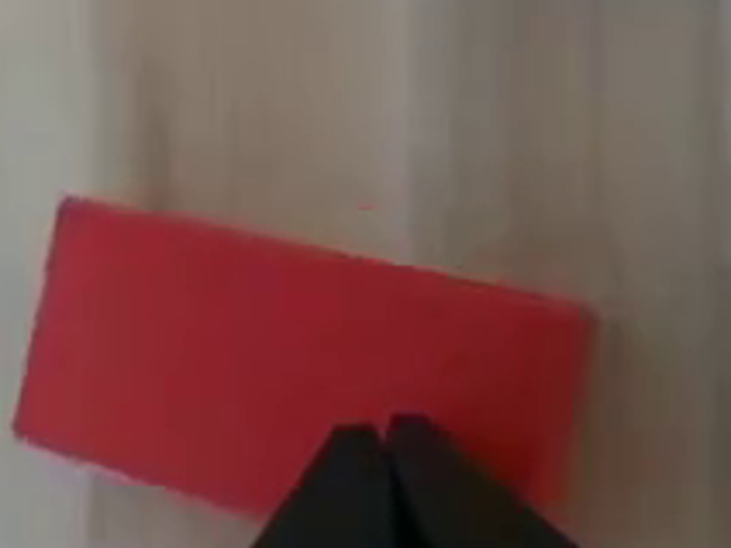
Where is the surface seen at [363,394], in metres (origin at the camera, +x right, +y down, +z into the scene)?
(0.000, 0.012, 0.111)

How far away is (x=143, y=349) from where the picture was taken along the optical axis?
118 mm

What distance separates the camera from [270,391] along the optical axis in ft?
0.372

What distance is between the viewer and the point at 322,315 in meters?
0.113

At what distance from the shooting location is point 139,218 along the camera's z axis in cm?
11.9

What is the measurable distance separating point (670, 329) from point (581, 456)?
1.6 cm

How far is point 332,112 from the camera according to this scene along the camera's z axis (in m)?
0.131

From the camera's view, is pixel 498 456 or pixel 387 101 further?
pixel 387 101

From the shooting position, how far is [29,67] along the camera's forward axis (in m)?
0.145

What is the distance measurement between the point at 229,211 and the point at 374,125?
20 mm

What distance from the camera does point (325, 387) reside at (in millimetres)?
112

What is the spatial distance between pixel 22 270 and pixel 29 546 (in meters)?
0.036

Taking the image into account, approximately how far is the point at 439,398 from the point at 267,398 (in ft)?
0.058

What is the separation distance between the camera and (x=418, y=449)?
0.098 metres

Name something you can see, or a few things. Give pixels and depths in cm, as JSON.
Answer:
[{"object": "red block", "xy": [301, 363], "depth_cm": 11.3}]

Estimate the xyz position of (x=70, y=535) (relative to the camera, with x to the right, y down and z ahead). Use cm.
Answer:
(-3.7, 3.3, 13.8)

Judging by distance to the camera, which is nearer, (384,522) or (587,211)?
(384,522)
